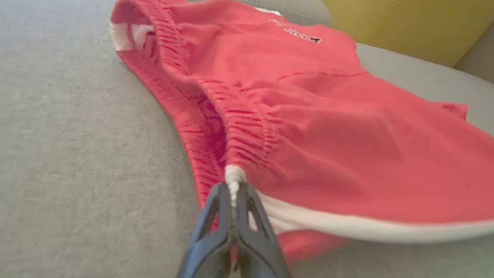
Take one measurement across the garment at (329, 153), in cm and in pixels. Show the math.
True size ~ 28.0 cm
Endpoints: (112, 23), (469, 237)
Size in pixels = sqrt((469 - 112)**2 + (237 - 23)**2) = 416 px
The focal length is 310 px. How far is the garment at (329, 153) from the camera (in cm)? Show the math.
Depth = focal length * true size / size in pixels = 310 * 28.0 / 416 = 20.9 cm
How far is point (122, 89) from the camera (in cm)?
20.0
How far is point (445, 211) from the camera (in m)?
0.194
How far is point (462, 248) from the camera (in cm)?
20.4
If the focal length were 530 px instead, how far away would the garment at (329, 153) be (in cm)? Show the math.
Depth = focal length * true size / size in pixels = 530 * 28.0 / 416 = 35.7 cm
